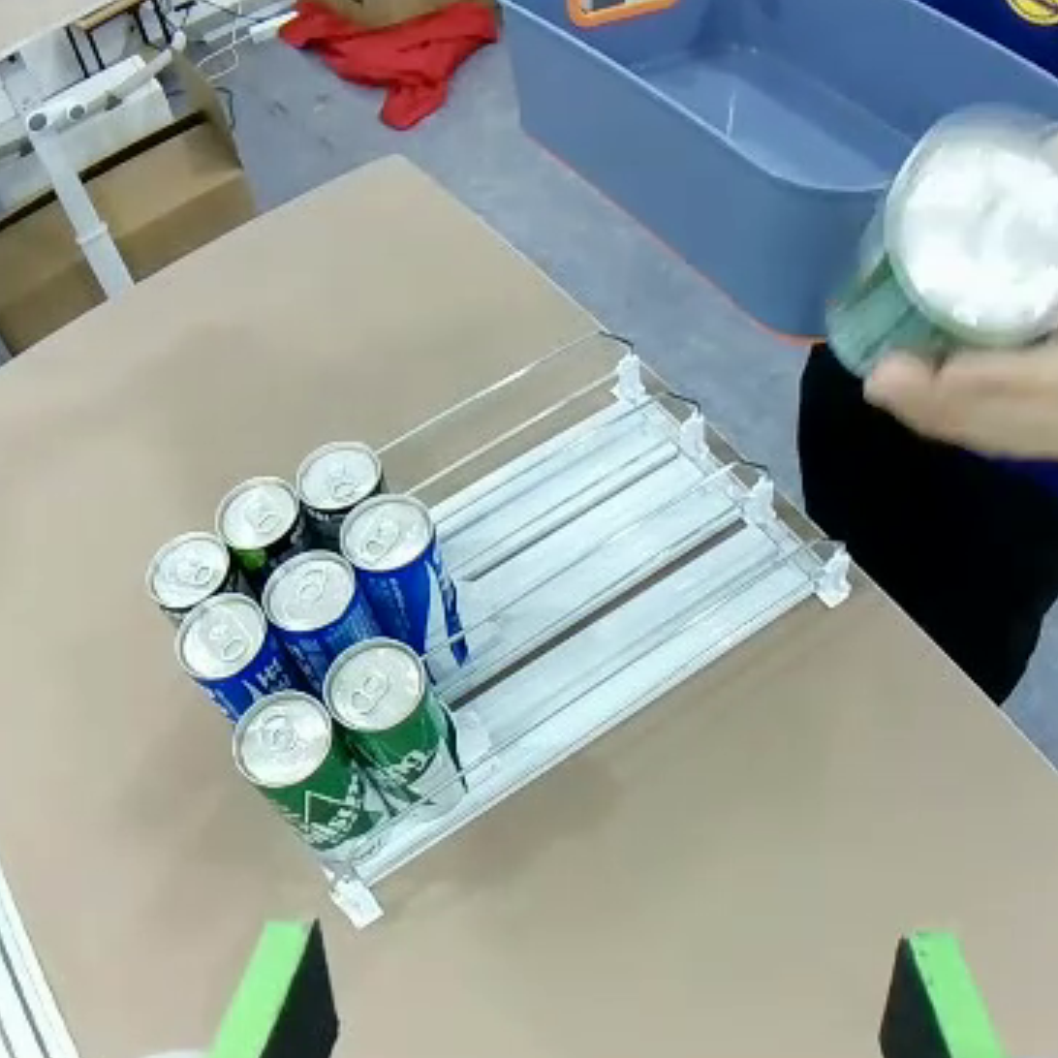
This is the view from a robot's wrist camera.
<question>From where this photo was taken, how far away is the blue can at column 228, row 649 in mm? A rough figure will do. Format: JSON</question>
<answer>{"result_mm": 523}</answer>
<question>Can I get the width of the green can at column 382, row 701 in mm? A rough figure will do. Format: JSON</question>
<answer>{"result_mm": 48}</answer>
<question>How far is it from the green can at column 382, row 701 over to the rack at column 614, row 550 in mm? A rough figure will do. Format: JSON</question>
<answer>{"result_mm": 247}</answer>
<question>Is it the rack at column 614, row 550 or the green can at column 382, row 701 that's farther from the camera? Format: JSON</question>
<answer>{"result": "rack"}</answer>
